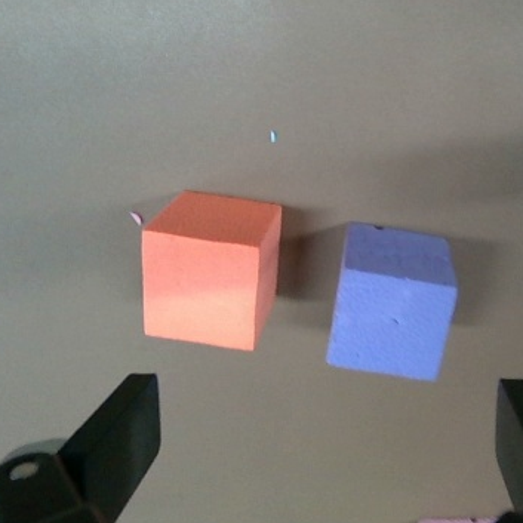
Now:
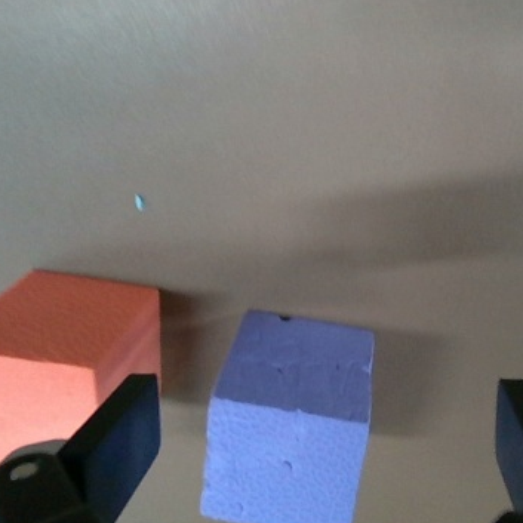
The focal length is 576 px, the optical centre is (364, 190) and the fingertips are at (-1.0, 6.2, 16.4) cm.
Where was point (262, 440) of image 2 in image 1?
[379, 302]
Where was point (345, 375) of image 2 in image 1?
[433, 261]
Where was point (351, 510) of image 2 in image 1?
[440, 357]
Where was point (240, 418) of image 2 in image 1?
[364, 284]
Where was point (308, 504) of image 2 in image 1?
[408, 352]
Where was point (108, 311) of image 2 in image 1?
[252, 216]
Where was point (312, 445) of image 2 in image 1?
[415, 305]
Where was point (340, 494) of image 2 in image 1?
[432, 343]
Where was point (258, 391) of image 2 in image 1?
[374, 267]
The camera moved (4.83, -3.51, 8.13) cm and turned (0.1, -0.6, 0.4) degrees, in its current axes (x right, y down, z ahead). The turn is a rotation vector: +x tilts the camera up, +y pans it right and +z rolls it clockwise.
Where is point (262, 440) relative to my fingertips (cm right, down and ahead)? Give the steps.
In image 1: (379, 302)
Lens distortion: small
Without the rotation = (379, 302) rotated by (-0.1, 0.6, -0.4) degrees = (386, 303)
Parallax in y = 303 − 440 = -137 px
Pixels from centre = 303 − 190 = 113 px
Depth = (focal length × move down − pixels from centre × move ahead) / parallax = (576 × (-3.51) − 113 × 8.13) / (-137) = (-2021.76 − 918.69) / (-137) = -2940.45 / (-137) = 21.5 cm
Right of the camera = (x − centre x) × depth / focal length = (262 − 364) × 21.5 / 576 = -3.8 cm
Down from the camera = (y − centre y) × depth / focal length = (440 − 190) × 21.5 / 576 = 9.3 cm
Offset = (right, down, depth) − fingertips = (-3.8, 9.3, 21.5) − (-1.0, 6.2, 16.4) = (-2.8, 3.1, 5.1) cm
If I closed now, would that point be between the fingertips? no
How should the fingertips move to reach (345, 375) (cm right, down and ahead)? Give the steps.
In image 1: (433, 261)
Lens distortion: small
Without the rotation = (433, 261) rotated by (-0.1, 0.6, -0.4) degrees = (440, 262)
Parallax in y = 262 − 375 = -113 px
Pixels from centre = 262 − 190 = 72 px
Depth = (focal length × move down − pixels from centre × move ahead) / parallax = (576 × (-3.51) − 72 × 8.13) / (-113) = (-2021.76 − 585.36) / (-113) = -2607.12 / (-113) = 23.1 cm
Right of the camera = (x − centre x) × depth / focal length = (345 − 364) × 23.1 / 576 = -0.8 cm
Down from the camera = (y − centre y) × depth / focal length = (375 − 190) × 23.1 / 576 = 7.4 cm
Offset = (right, down, depth) − fingertips = (-0.8, 7.4, 23.1) − (-1.0, 6.2, 16.4) = (0.2, 1.2, 6.7) cm
If I closed now, would that point be between the fingertips? no
